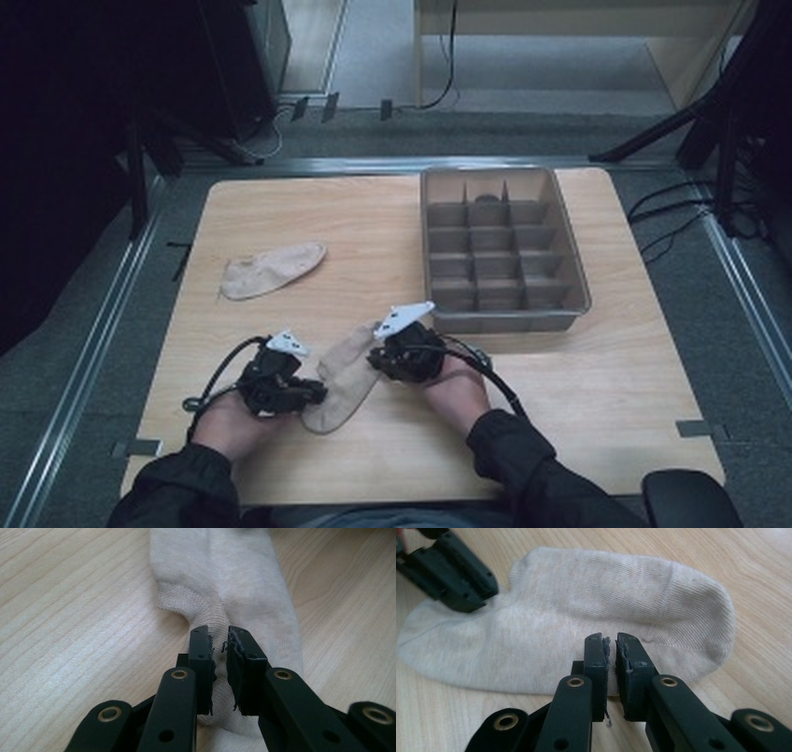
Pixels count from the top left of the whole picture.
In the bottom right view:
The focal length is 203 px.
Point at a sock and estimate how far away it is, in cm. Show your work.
Location: (582, 598)
Endpoints: (409, 615), (733, 629)
Size in the image = sqrt((733 - 409)^2 + (629 - 615)^2) = 324 px
True size ≈ 17.6 cm
Distance from the camera = focal length * true size / size in the image = 203 * 17.6 / 324 = 11.0 cm
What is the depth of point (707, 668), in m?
0.092
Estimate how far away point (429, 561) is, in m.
0.112
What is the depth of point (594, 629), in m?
0.103
